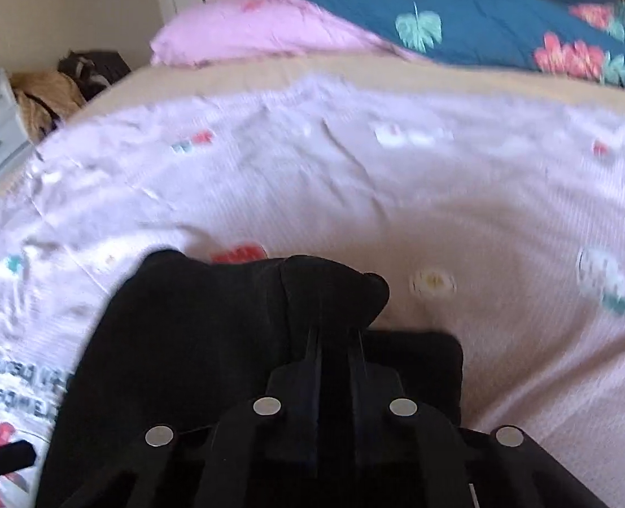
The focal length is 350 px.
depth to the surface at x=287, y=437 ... 0.071 meters.
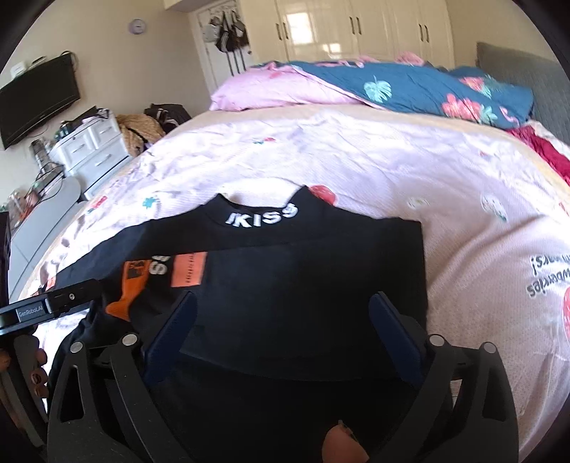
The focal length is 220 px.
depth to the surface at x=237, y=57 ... 2.348 meters.
